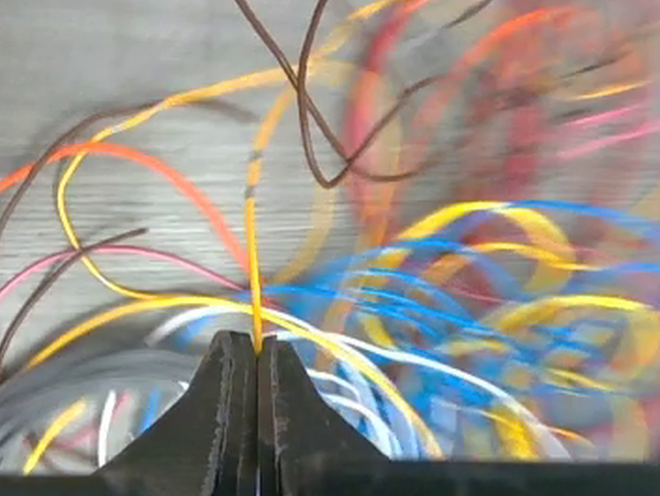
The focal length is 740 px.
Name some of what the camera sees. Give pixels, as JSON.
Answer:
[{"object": "thin orange-yellow cable", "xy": [253, 251]}]

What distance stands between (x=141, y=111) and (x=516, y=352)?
19.2 cm

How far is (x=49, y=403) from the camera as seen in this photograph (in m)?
0.224

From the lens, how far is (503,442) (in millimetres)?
305

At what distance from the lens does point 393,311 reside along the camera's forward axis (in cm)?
28.5

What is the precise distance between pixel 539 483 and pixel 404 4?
24.7 centimetres

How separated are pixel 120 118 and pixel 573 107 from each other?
0.184 meters

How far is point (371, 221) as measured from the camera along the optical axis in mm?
277

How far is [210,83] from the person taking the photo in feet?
0.778

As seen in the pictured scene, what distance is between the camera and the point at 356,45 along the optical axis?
25.7 centimetres

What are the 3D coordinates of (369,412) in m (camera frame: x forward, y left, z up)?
(0.279, -0.015, -0.062)

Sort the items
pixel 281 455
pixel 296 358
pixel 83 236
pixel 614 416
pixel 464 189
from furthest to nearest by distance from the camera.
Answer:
1. pixel 614 416
2. pixel 464 189
3. pixel 83 236
4. pixel 296 358
5. pixel 281 455

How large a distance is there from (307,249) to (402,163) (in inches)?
1.91

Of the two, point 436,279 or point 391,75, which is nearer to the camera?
point 391,75

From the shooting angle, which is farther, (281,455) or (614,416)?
(614,416)

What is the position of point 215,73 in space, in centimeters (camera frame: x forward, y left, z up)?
(23.7, 3.7, 5.6)

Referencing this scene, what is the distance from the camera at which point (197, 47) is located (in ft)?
0.762

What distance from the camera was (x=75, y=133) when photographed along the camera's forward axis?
221mm
